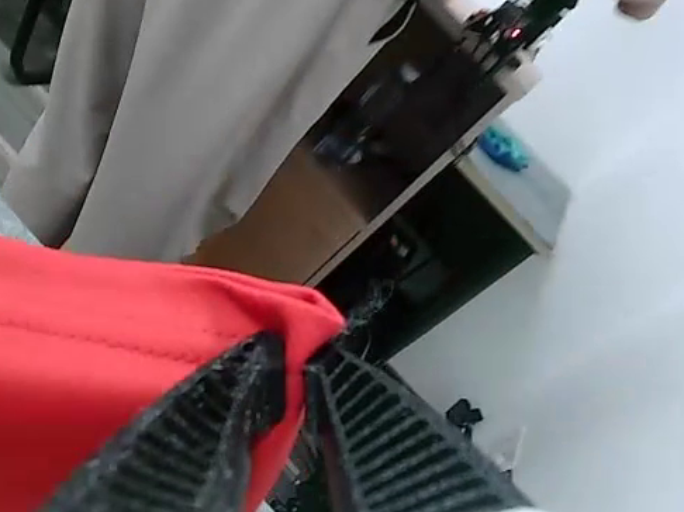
The surface at (352, 421) lies at roughly 10.5cm from the camera.
The surface at (362, 228) and the surface at (597, 357) differ in depth, and the closer of them is the surface at (362, 228).
Along the camera's viewing axis, the surface at (652, 244) is 111.2cm out.
From the lens, the surface at (573, 222) is about 123.4cm away.
